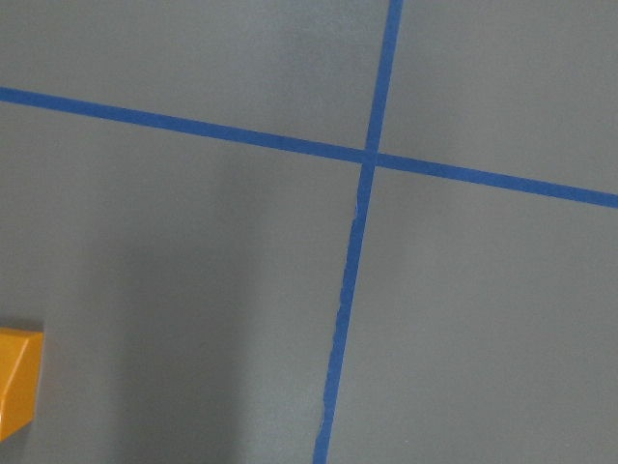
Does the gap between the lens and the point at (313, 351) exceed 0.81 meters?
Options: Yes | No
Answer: No
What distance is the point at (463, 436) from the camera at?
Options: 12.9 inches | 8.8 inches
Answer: 12.9 inches
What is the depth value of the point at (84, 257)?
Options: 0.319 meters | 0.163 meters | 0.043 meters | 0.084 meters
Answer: 0.319 meters
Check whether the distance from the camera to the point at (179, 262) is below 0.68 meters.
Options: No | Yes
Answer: Yes
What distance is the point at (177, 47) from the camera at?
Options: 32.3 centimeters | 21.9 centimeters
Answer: 32.3 centimeters
